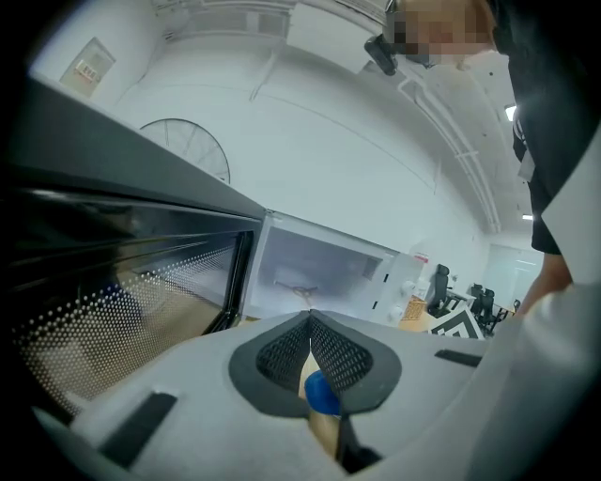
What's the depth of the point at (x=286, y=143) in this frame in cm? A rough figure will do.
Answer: about 108 cm
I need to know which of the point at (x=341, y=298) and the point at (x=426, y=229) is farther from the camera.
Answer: the point at (x=426, y=229)
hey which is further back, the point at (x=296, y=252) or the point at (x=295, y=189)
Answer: the point at (x=295, y=189)
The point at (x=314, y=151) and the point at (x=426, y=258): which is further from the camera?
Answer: the point at (x=426, y=258)
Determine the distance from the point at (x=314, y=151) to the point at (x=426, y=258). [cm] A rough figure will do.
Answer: about 175 cm
